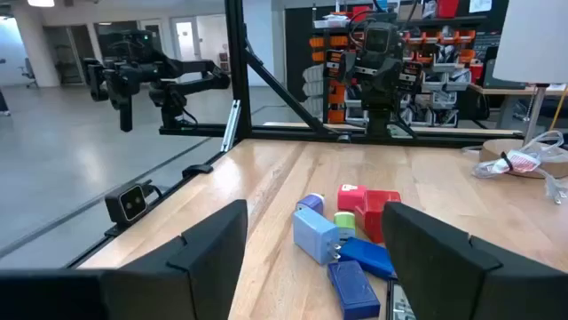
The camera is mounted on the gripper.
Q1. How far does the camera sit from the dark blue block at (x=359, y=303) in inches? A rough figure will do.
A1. Roughly 10 inches.

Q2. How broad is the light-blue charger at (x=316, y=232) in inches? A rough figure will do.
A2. About 2 inches across.

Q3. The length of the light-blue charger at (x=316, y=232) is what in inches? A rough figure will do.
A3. 3 inches, roughly.

